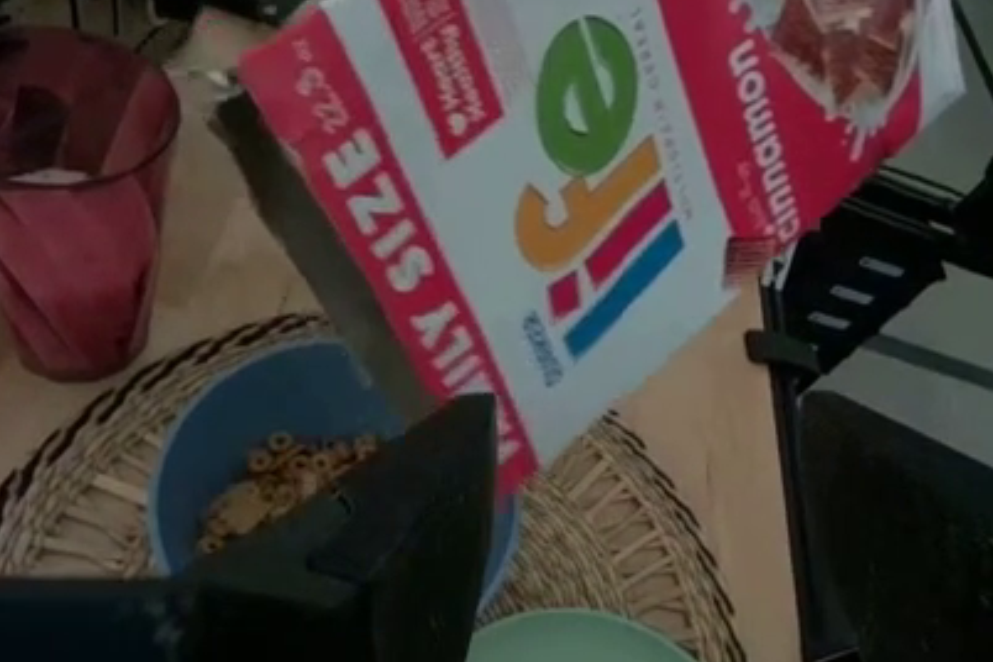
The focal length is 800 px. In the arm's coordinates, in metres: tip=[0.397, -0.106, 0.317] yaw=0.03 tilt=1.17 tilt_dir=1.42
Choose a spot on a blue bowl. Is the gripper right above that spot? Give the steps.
Blue bowl: pixel (263, 490)
Spot straight below the gripper: below the image
Offset right in the image ≈ -0.058 m
Offset up in the image ≈ 0.132 m
Image right, in the arm's axes = (cos(yaw), sin(yaw)) = (cos(0.03), sin(0.03)) = (1.000, 0.030)
Image up, in the arm's axes = (-sin(yaw), cos(yaw)) = (-0.030, 1.000)
Move = offset right × image right + offset up × image up = -0.058 × (1.000, 0.030) + 0.132 × (-0.030, 1.000) = (-0.062, 0.130) m
New position = tip + move = (0.397, -0.106) + (-0.062, 0.130) = (0.335, 0.024) m
Length of the move = √((-0.062)² + 0.130²) = 0.144 m
Lined up (within 0.02 m)? 0.144 ≥ 0.02, so no
